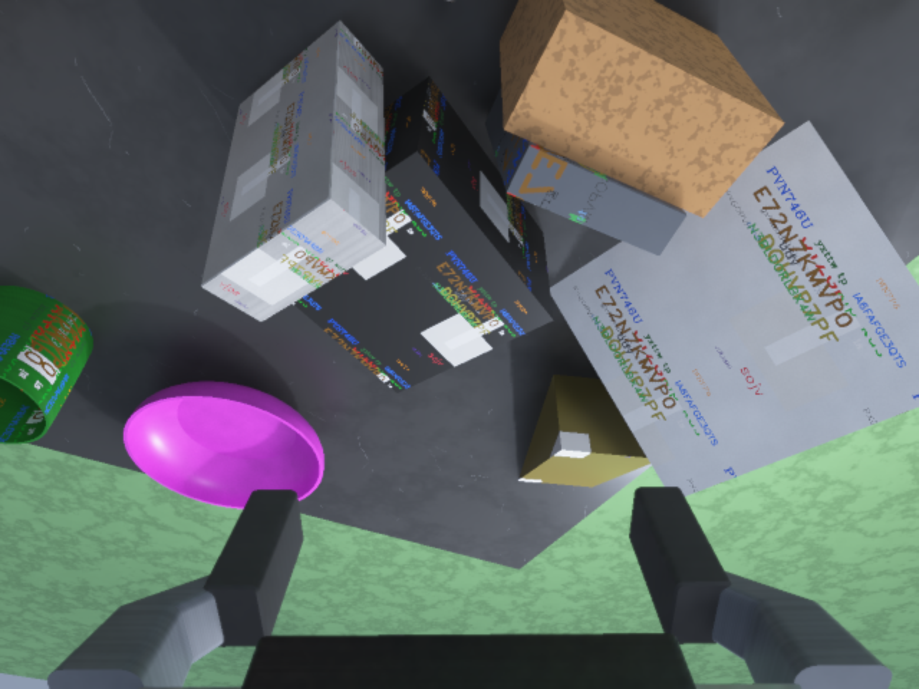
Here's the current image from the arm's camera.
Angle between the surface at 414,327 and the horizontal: 0 deg
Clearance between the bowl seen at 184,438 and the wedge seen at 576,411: 15 cm
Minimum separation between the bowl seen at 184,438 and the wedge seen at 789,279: 18 cm
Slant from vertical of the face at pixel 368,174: 0 deg
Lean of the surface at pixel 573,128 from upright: 90 deg
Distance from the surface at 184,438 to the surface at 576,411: 28 cm
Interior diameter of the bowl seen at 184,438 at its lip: 13 cm
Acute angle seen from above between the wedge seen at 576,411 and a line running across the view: 83 deg
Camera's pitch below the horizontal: 45 deg
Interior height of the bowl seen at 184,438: 3 cm
